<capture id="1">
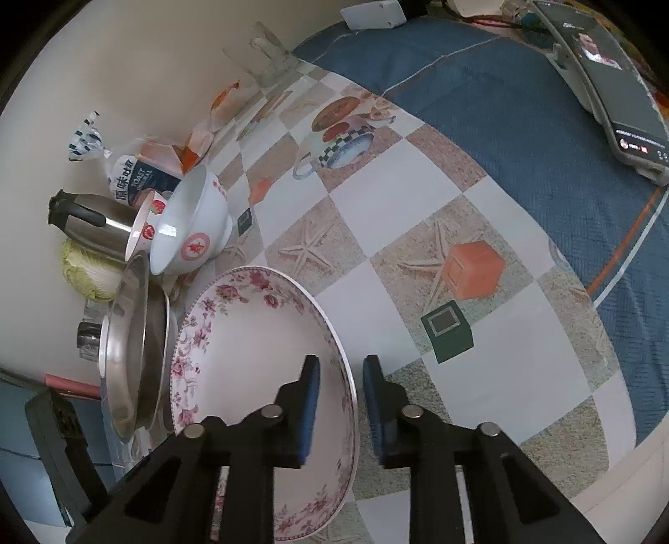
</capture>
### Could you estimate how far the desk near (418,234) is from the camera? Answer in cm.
12.9

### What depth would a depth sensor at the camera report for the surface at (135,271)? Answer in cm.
26.0

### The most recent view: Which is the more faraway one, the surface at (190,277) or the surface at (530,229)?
surface at (190,277)

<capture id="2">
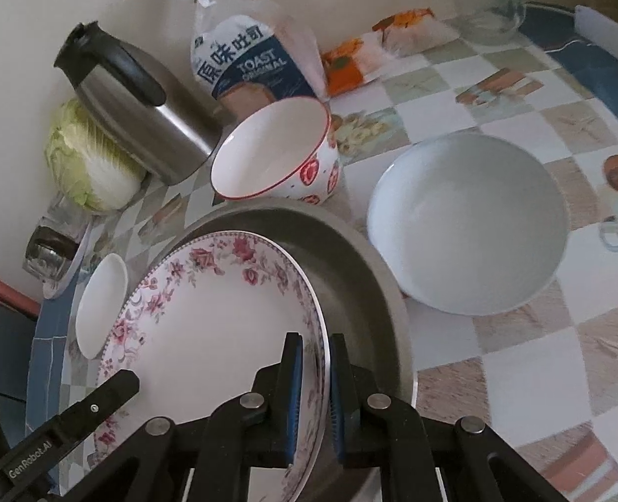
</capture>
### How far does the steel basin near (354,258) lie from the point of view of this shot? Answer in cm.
15.7

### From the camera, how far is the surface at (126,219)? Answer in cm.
44.6

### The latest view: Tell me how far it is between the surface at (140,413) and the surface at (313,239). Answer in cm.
17.0

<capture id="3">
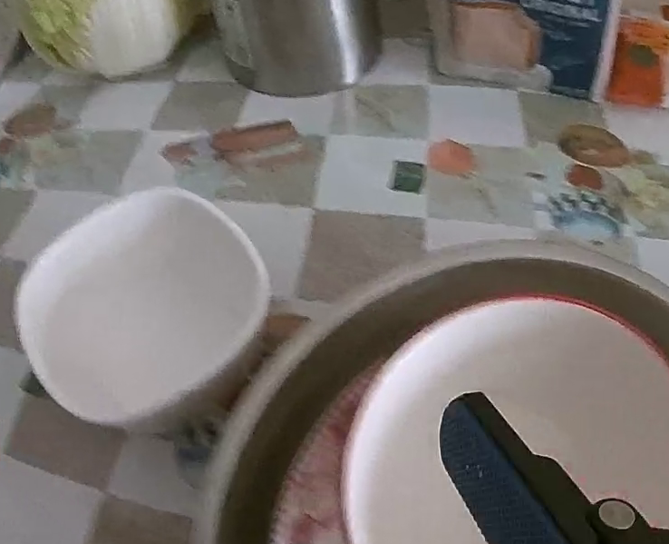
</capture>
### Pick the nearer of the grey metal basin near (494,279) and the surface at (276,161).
grey metal basin near (494,279)

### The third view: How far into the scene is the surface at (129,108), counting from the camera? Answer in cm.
39.4

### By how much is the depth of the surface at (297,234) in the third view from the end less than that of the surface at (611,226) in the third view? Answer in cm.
13.1

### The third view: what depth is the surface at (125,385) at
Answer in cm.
25.1

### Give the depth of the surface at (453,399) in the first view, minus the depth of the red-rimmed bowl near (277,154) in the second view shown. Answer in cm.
-18.6

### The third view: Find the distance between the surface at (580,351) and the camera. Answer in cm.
17.8

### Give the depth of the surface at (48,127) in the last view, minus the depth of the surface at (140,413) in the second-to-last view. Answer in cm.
22.3

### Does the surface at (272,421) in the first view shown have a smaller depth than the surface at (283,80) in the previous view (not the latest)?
Yes

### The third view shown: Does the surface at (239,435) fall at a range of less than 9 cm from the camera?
No

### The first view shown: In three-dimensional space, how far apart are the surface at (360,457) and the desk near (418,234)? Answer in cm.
12.3

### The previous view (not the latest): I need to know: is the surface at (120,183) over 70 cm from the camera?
No

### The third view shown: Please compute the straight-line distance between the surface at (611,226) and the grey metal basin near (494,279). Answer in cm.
13.2

